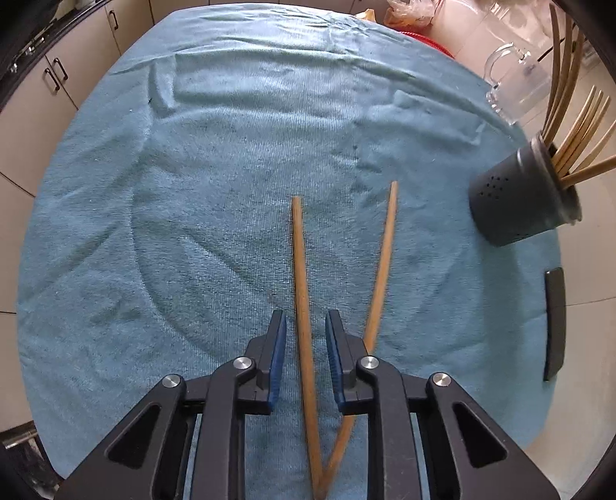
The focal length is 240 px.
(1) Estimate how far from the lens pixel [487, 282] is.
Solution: 6.6 inches.
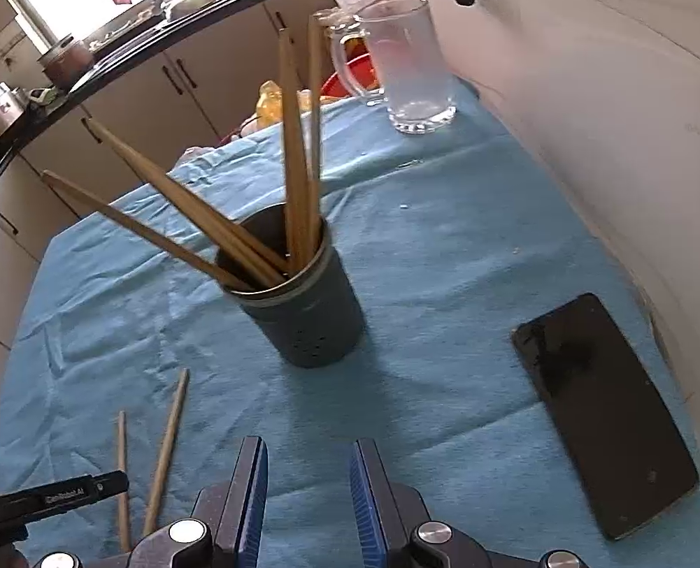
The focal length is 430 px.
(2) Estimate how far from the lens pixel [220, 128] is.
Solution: 58.0 inches.
